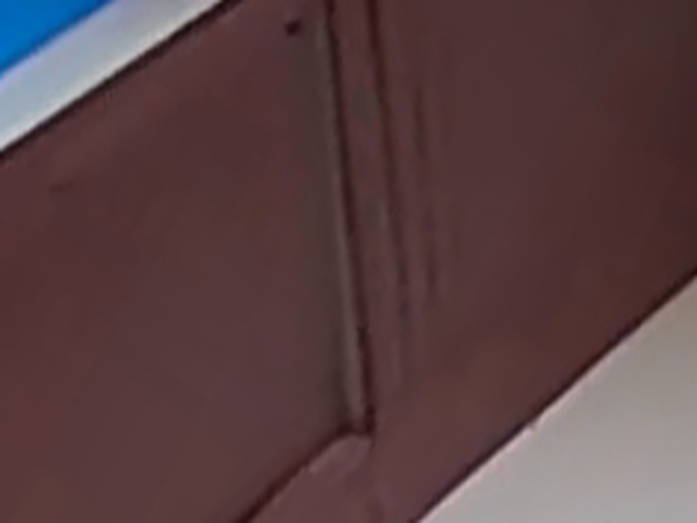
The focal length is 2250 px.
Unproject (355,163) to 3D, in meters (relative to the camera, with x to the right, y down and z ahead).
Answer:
(0.005, -0.059, 1.362)

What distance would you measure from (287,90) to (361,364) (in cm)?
23.0

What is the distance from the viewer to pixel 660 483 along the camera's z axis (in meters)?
1.80

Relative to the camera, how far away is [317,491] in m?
1.44

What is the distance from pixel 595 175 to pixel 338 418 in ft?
1.09

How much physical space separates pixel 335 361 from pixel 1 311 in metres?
0.27

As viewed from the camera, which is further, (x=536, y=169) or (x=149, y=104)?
(x=536, y=169)

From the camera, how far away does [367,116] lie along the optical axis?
135.7cm

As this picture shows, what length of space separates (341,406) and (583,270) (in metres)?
0.30

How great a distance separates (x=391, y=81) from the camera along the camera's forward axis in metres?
1.37

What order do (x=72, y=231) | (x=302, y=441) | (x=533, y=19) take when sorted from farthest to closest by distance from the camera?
(x=533, y=19), (x=302, y=441), (x=72, y=231)

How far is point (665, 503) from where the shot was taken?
181.0 cm

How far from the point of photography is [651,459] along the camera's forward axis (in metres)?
1.77

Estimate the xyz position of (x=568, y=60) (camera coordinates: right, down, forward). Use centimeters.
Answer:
(15.9, -14.5, 161.5)

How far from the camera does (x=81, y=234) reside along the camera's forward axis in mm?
1221

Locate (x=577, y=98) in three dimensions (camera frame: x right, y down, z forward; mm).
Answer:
(166, -118, 1627)

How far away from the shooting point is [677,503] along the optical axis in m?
1.83

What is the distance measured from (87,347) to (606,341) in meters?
0.58

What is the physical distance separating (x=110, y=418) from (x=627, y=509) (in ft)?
2.03

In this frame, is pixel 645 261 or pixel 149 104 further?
pixel 645 261

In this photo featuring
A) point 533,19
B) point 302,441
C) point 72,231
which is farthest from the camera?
point 533,19

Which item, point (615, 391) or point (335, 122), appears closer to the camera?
point (335, 122)

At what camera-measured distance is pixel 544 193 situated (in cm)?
162.6
